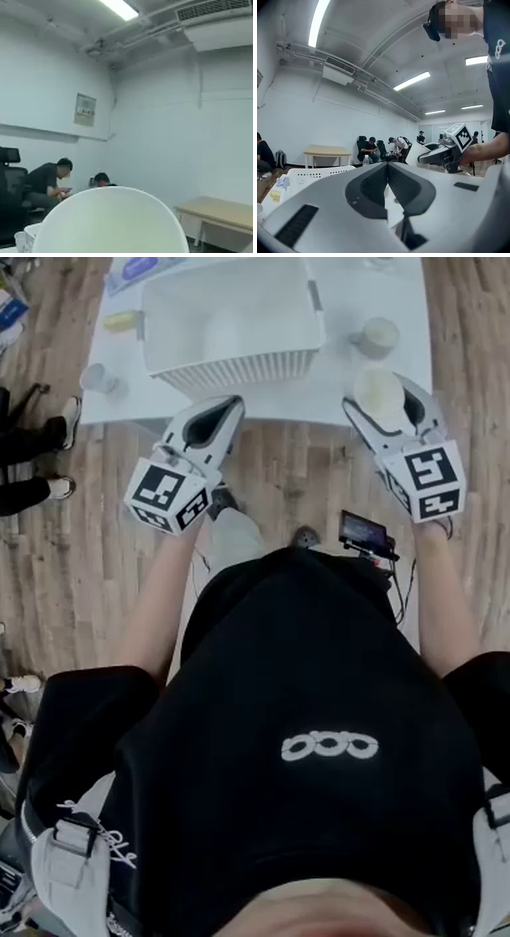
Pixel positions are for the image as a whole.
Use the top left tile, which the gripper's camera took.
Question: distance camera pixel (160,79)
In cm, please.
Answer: 338.9 centimetres

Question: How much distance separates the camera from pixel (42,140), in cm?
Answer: 282.0 centimetres

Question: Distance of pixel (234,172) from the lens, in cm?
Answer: 227.8 centimetres

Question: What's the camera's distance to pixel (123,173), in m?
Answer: 3.482 metres

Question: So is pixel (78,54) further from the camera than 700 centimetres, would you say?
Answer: No

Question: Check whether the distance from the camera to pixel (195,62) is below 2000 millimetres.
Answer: No

